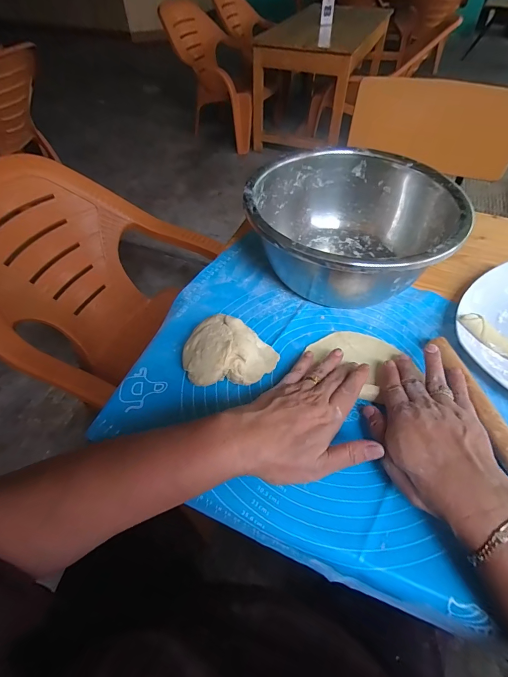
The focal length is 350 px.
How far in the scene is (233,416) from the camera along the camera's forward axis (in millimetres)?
294

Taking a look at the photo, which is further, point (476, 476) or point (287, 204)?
point (287, 204)

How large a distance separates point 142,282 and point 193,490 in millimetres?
1430

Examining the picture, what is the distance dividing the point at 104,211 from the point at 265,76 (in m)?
1.491

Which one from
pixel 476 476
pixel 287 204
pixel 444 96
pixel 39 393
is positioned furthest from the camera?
pixel 39 393

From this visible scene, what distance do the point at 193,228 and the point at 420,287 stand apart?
1325 millimetres

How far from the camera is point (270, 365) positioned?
1.314ft

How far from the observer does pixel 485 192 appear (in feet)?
5.994

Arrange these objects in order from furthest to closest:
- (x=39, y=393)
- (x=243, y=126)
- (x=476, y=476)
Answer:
(x=243, y=126)
(x=39, y=393)
(x=476, y=476)

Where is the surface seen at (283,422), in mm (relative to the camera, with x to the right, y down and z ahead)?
(26, 73, 301)

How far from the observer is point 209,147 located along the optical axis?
210.2cm

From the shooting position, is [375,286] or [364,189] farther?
[364,189]

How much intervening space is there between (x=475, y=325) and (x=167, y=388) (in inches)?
14.18

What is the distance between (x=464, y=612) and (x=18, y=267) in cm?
96.5

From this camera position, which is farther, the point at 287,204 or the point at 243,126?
the point at 243,126

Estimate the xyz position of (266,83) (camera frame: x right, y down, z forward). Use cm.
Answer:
(7.0, -141.0, 191.0)

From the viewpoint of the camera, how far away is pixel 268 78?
1.901m

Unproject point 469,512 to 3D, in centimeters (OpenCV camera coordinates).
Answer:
(15.3, 12.4, 24.5)

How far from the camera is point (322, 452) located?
0.291m

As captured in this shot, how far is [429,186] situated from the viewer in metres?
0.418

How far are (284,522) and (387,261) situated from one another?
0.879ft

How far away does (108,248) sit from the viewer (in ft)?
3.189

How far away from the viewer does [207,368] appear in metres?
0.368
